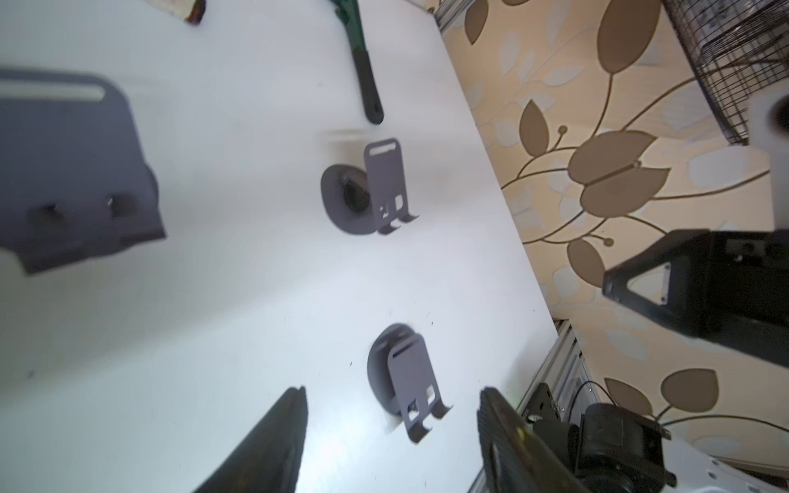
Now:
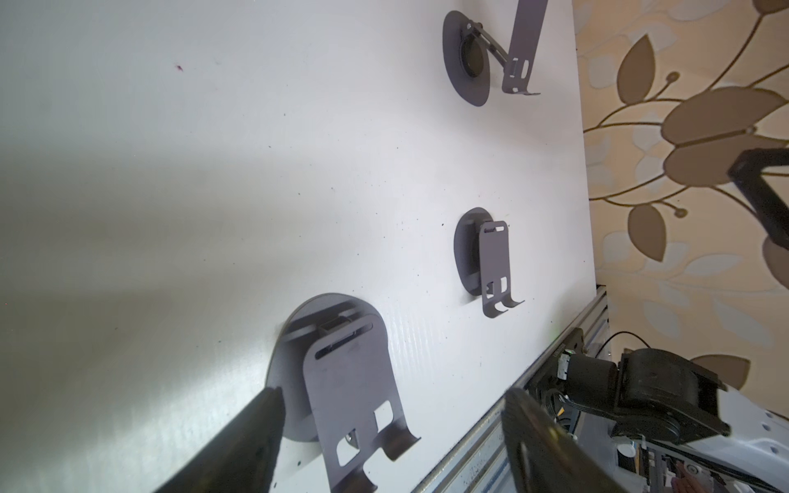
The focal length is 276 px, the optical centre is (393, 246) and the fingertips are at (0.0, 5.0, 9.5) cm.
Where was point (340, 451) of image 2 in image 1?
out of view
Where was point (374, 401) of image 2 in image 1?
out of view
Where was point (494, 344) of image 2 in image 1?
[434, 460]
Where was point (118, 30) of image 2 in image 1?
out of view
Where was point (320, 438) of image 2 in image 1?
out of view
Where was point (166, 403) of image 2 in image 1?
out of view
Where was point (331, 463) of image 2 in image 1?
out of view
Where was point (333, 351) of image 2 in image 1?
out of view
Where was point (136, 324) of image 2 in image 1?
out of view
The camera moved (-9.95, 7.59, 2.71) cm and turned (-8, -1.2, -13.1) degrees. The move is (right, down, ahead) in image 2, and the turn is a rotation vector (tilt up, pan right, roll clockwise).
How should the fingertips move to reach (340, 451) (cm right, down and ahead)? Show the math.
In image 1: out of view, so can't triangulate
Depth by eye ≈ 16.0 cm
Right of the camera ≈ -3.1 cm
Down from the camera ≈ 11.2 cm
Offset = (right, down, depth) - fingertips = (-3.1, 11.2, 16.0) - (0.0, 5.0, 9.5) = (-3.1, 6.2, 6.5) cm
Between the fingers? no
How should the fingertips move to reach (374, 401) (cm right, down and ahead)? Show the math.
In image 1: out of view, so can't triangulate
Depth by eye ≈ 17.3 cm
Right of the camera ≈ -1.2 cm
Down from the camera ≈ 9.1 cm
Offset = (right, down, depth) - fingertips = (-1.2, 9.1, 17.3) - (0.0, 5.0, 9.5) = (-1.2, 4.1, 7.8) cm
Between the fingers? no
